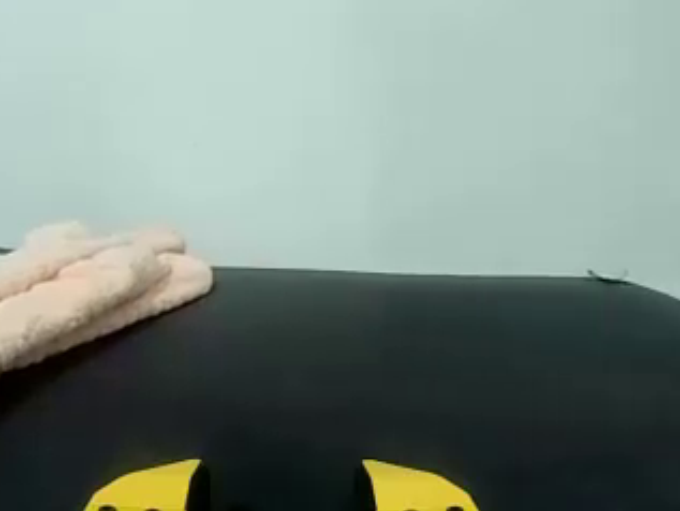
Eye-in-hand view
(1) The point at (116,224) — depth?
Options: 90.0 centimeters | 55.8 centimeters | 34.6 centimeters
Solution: 55.8 centimeters
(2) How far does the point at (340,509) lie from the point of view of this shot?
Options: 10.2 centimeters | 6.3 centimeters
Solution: 10.2 centimeters
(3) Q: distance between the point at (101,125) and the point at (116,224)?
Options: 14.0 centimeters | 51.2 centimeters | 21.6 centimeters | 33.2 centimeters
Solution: 14.0 centimeters
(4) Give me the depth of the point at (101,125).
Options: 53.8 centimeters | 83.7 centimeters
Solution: 53.8 centimeters
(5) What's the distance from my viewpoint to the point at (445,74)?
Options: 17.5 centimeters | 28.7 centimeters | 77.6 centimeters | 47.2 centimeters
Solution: 47.2 centimeters
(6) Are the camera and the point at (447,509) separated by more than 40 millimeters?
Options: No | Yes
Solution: Yes
